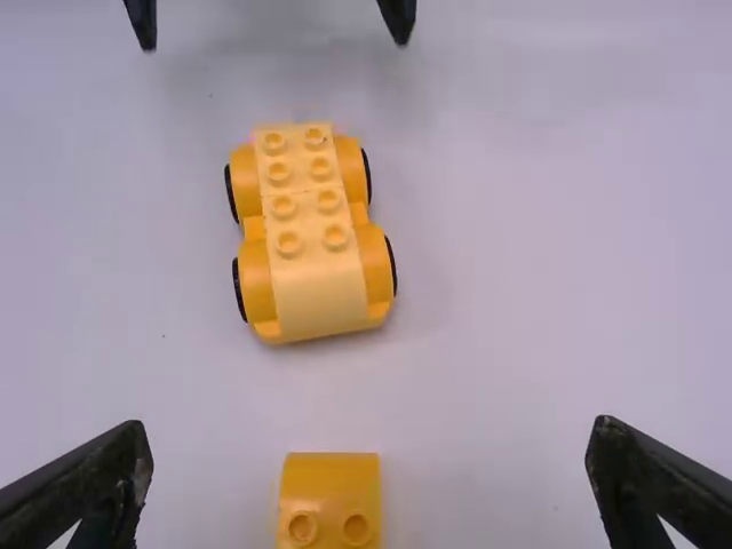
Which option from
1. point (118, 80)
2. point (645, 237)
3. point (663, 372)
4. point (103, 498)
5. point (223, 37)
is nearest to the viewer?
point (103, 498)

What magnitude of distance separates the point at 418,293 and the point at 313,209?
0.199ft

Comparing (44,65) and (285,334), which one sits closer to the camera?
(285,334)

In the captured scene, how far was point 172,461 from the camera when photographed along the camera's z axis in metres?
0.160

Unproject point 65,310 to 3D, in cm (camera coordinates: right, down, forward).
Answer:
(-12.5, 1.3, 18.4)

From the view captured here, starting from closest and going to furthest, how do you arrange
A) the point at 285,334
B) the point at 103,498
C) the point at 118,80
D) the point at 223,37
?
the point at 103,498
the point at 285,334
the point at 118,80
the point at 223,37

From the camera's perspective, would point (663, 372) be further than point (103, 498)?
Yes

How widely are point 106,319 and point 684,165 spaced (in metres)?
0.294

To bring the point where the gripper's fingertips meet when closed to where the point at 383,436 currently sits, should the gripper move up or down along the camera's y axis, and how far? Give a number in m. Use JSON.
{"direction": "down", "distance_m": 0.024}

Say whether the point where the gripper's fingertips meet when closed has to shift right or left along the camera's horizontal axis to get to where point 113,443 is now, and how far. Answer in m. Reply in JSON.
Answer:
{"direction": "left", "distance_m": 0.048}

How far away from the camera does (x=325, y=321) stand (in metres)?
0.162

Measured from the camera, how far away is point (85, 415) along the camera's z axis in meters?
0.165

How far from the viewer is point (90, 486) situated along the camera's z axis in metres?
0.075

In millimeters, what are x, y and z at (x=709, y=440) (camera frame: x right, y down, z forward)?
(133, 62, 172)

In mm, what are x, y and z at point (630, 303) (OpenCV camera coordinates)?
(117, 11, 198)

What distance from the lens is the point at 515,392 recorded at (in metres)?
0.177

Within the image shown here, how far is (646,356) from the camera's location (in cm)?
18.7

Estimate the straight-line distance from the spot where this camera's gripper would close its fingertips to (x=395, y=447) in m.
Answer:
0.077

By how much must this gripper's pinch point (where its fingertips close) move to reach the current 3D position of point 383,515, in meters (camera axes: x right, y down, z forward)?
(0.005, 0.047, 0.060)

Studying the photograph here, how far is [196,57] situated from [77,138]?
0.271 feet

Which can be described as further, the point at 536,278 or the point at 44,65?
the point at 44,65

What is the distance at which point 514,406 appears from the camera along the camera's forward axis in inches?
6.89

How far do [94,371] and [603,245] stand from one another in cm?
22.8

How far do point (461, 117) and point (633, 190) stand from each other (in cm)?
9.7

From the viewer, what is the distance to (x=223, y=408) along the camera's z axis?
169 mm

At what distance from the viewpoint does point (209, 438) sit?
0.538 feet

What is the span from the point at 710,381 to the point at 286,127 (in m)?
0.204
